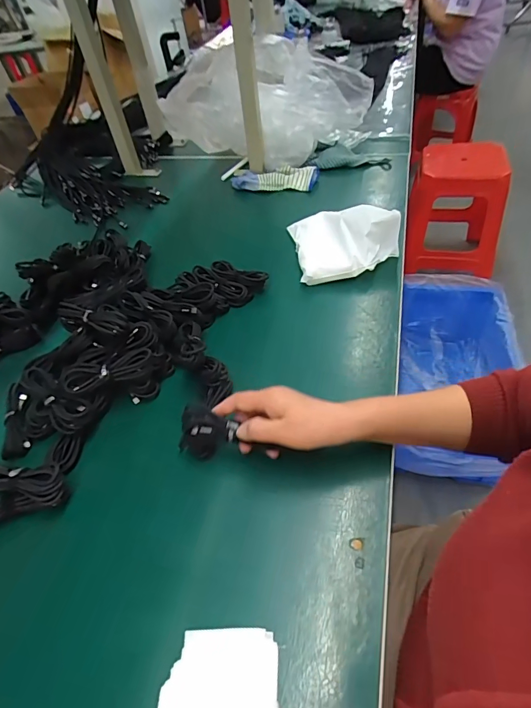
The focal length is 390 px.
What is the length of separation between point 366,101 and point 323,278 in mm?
541

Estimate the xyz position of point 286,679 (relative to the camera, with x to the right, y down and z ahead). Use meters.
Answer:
(0.017, 0.258, 0.314)

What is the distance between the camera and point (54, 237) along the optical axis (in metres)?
0.855

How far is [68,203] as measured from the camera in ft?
3.000

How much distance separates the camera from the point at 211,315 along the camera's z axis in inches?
23.89

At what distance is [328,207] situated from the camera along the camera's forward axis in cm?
89.2

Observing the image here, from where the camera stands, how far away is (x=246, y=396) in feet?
1.347

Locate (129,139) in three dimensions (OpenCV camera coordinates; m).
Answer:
(-0.326, -0.516, 0.947)

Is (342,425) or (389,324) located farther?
(389,324)

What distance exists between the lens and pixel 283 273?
69.2cm

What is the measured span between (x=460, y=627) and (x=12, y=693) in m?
0.394

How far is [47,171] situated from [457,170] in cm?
146.5

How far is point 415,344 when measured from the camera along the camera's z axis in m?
1.517

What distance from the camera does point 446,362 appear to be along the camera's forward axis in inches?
57.46

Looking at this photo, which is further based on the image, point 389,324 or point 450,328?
point 450,328

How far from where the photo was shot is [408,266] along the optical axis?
1.702 metres

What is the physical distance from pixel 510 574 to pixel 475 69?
90.13 inches

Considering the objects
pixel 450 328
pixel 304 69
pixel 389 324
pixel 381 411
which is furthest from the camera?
pixel 450 328

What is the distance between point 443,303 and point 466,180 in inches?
19.67

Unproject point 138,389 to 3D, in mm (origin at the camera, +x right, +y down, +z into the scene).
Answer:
(-164, 46, 510)

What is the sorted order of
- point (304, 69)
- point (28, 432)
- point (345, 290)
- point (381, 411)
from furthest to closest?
point (304, 69), point (345, 290), point (28, 432), point (381, 411)

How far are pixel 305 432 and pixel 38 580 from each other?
1.067 ft

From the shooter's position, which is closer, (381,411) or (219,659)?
(219,659)
